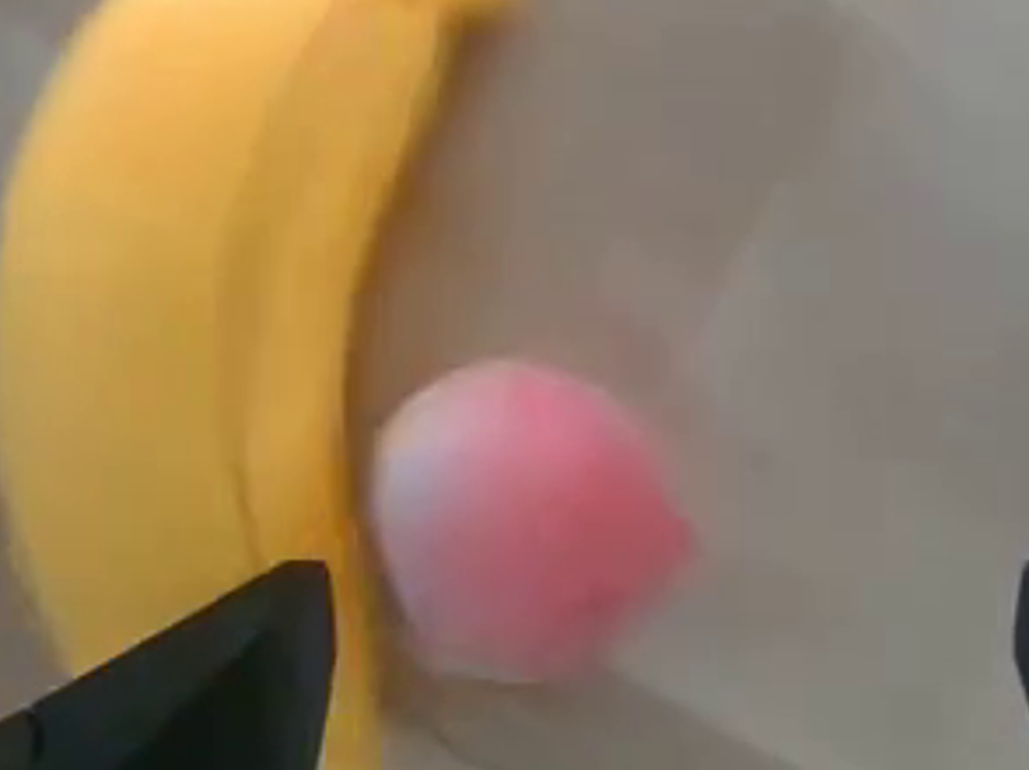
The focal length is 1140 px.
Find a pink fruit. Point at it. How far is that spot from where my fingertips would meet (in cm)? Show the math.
Where the fingertips would meet: at (711, 608), depth ~ 10.9 cm
Pink fruit: at (526, 523), depth ~ 10.5 cm
Ahead = object depth - fingertip depth = 10.5 - 10.9 = -0.4 cm
Right of the fingertips ~ -1.7 cm
Down from the fingertips ~ -0.8 cm
Straight-line distance = sqrt(ahead**2 + right**2 + down**2) = sqrt((-0.4)**2 + (-1.7)**2 + (-0.8)**2) = 1.9 cm
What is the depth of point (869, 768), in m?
0.132
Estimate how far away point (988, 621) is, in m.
0.127
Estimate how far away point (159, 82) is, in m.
0.103
